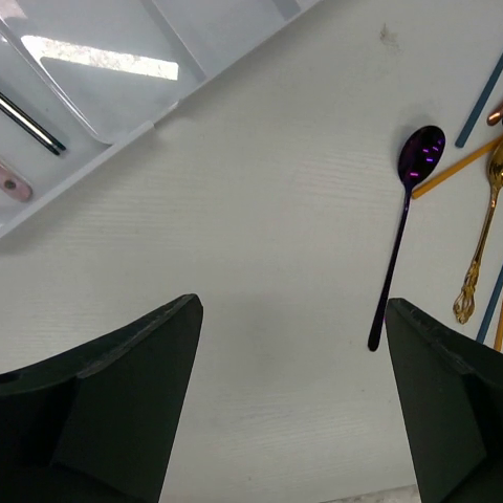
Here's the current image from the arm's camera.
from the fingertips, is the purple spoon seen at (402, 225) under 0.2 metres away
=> No
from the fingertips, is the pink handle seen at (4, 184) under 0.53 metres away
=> Yes
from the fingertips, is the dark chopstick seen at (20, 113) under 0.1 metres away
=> No
